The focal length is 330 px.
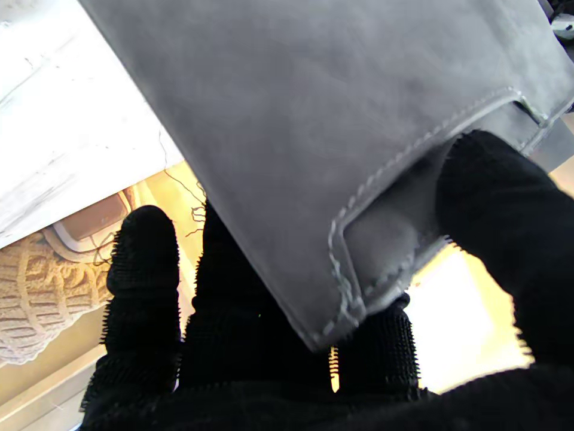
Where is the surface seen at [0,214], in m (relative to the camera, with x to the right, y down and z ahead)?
(-0.303, -0.001, 0.342)

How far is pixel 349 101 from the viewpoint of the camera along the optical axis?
92 mm

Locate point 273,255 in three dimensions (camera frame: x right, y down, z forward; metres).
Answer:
(-0.003, 0.010, 0.081)

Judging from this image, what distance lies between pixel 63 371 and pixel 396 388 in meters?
0.490

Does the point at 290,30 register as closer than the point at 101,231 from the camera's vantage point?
Yes

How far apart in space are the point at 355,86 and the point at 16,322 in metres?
0.530

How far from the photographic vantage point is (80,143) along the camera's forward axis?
0.296 m

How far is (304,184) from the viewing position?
0.084m

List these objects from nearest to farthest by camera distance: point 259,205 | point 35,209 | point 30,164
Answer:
point 259,205 < point 30,164 < point 35,209

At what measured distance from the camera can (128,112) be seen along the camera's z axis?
0.953ft

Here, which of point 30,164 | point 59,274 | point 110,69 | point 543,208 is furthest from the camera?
point 59,274

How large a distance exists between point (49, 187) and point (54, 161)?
6.2 centimetres

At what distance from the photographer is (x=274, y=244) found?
0.268 ft

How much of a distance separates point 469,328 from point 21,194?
0.709 metres

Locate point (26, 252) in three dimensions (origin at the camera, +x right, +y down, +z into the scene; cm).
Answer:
(-36.4, 5.1, 45.2)

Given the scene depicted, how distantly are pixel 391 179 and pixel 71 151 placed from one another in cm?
31.3

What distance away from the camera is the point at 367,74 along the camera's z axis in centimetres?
9.6

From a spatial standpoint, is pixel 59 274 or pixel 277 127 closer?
pixel 277 127

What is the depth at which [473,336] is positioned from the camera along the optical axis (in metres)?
0.606

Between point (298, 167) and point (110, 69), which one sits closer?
point (298, 167)

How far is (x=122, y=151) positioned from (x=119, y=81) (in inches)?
5.71

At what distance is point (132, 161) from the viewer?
1.358 feet

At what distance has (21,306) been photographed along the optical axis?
43.1 centimetres
